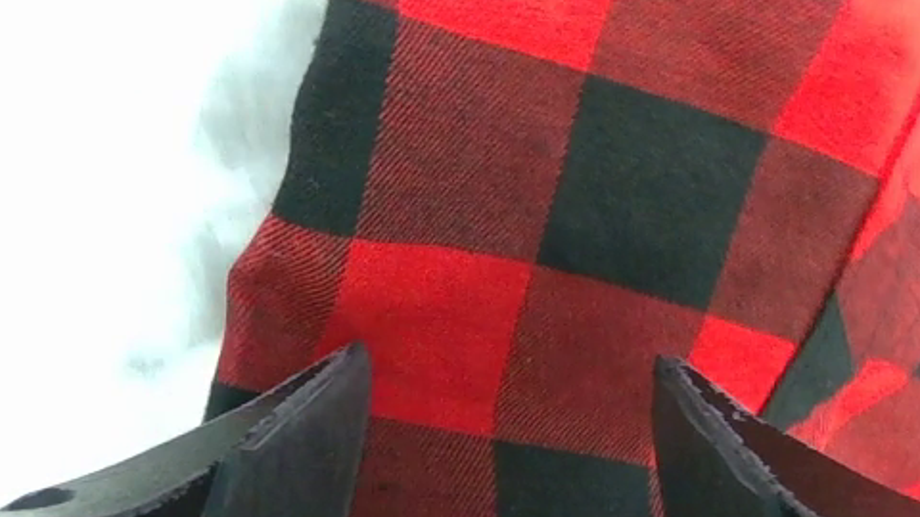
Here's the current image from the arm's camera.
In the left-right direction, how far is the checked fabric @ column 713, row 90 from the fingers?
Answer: 42 millimeters right or so.
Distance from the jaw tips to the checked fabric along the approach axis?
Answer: Roughly 50 millimeters ahead of the tips.
